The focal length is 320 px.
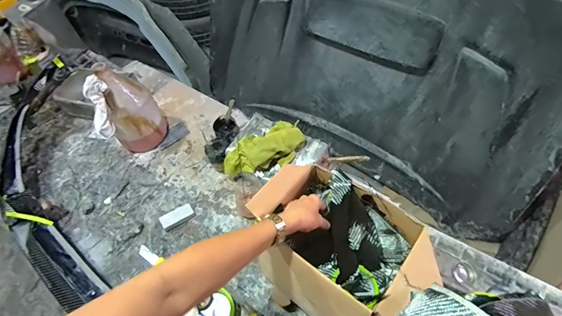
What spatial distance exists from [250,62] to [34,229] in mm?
1367

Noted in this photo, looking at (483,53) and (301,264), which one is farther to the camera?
(483,53)

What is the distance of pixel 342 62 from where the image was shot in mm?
1568

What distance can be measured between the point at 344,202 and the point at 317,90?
3.752ft

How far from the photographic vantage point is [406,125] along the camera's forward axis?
58.88 inches

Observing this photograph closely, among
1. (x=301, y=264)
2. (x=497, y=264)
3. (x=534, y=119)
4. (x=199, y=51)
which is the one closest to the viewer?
(x=301, y=264)

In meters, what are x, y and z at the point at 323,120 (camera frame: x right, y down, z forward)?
(0.228, -0.203, 1.748)

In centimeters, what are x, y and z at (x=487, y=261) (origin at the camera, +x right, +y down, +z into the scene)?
(46.7, 23.4, 72.6)

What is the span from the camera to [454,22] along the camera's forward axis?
3.874 ft

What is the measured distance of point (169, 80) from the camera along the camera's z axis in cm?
127.0

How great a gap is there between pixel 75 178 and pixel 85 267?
0.367 meters

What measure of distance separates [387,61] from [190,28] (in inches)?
71.12

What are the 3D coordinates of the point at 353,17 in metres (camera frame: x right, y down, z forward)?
(0.314, -0.611, 1.397)

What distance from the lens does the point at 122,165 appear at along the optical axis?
1.031m

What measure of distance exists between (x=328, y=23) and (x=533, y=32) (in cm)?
76.2

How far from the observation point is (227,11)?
1.751 meters

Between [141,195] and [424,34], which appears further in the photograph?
[424,34]

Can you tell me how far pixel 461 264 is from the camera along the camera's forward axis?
2.392ft

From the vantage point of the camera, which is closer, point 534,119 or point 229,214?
point 229,214

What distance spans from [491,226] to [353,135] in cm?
73.3

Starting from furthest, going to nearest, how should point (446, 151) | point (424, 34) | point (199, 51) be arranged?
point (199, 51) > point (446, 151) > point (424, 34)

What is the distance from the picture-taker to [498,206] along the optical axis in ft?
4.359

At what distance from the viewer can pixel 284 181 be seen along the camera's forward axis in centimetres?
66.1
